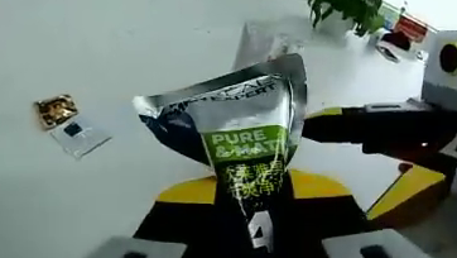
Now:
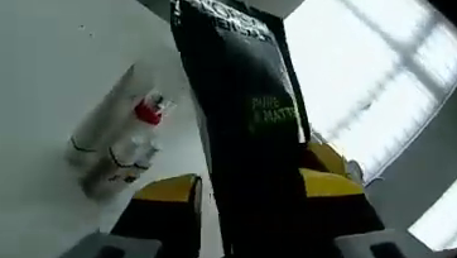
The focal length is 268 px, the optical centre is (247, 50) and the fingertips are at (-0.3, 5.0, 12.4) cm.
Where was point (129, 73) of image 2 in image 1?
[245, 37]
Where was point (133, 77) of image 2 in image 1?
[251, 39]
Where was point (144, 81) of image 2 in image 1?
[264, 39]
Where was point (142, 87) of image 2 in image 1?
[263, 45]
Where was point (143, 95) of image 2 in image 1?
[268, 51]
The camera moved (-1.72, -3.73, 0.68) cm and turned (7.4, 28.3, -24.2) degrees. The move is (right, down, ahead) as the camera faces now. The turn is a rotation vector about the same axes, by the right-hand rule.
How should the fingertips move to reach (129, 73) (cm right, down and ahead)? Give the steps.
Same point in image 1: (245, 37)
Lens distortion: too large to triangulate
Estimated depth ≈ 27.0 cm
Right of the camera ≈ -12.8 cm
Down from the camera ≈ 2.5 cm
From the fingertips = (right, down, depth) - fingertips = (-12.8, 2.5, 27.0) - (-0.3, 5.0, 12.4) = (-12.5, -2.5, 14.6) cm
If I closed now, would that point be between the fingertips? no
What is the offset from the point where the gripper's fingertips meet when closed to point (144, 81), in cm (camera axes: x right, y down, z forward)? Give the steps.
Same point in image 1: (264, 39)
Lens distortion: too large to triangulate
Estimated depth ≈ 29.7 cm
Right of the camera ≈ -12.1 cm
Down from the camera ≈ 3.6 cm
From the fingertips = (right, down, depth) - fingertips = (-12.1, 3.6, 29.7) - (-0.3, 5.0, 12.4) = (-11.8, -1.4, 17.3) cm
If I closed now, would that point be between the fingertips? no
